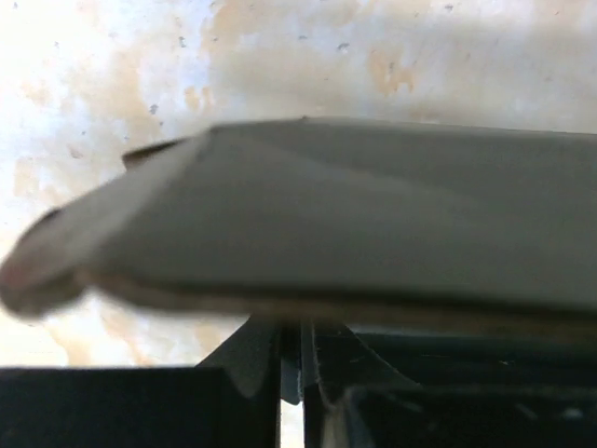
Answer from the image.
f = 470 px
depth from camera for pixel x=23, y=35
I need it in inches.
About 5.5 in
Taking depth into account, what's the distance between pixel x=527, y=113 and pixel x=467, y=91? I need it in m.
About 0.019 m
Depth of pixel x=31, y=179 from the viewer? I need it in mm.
About 157 mm
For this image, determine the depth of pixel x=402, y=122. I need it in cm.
About 14.1 cm
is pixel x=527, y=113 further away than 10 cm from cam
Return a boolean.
True
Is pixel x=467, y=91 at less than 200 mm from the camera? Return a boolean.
True
